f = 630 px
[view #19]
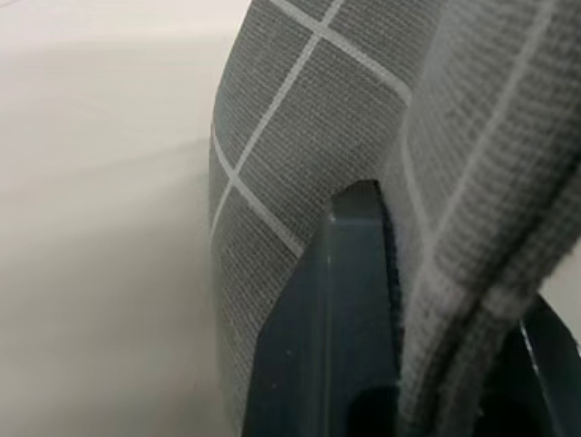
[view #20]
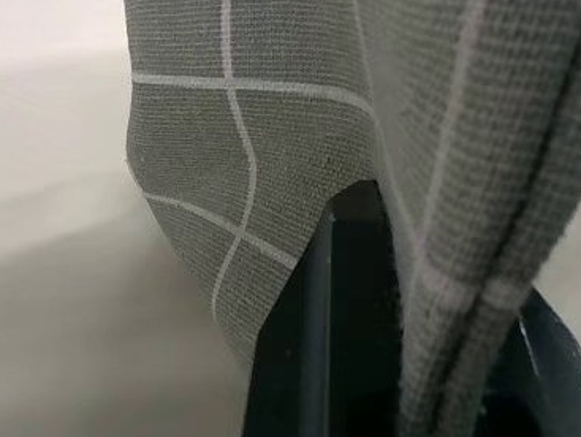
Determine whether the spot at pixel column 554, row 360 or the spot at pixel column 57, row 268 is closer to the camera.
the spot at pixel column 554, row 360
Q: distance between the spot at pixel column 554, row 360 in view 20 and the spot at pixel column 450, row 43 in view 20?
roughly 33 millimeters
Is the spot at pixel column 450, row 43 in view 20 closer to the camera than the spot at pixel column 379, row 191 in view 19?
yep
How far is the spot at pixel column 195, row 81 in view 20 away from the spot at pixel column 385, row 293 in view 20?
roughly 70 millimeters
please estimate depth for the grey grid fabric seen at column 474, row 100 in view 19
roughly 60 millimeters
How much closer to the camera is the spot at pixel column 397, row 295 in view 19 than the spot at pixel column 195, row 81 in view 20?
55 millimeters
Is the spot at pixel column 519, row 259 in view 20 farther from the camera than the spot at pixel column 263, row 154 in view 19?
nope
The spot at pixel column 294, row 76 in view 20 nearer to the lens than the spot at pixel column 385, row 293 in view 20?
nope
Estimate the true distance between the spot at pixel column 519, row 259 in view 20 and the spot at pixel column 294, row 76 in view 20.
roughly 54 millimeters
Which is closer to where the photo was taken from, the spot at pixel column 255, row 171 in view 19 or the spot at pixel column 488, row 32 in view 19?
the spot at pixel column 488, row 32 in view 19
